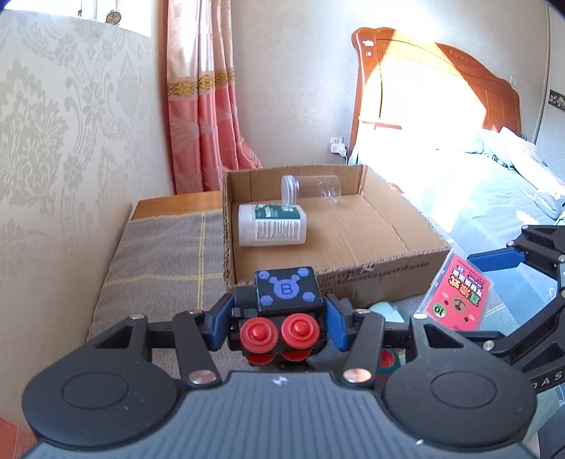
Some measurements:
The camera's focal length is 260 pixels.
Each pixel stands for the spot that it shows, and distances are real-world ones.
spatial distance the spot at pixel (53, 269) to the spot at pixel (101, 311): 9 centimetres
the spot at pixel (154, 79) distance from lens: 60 centimetres
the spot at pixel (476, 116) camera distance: 136 centimetres
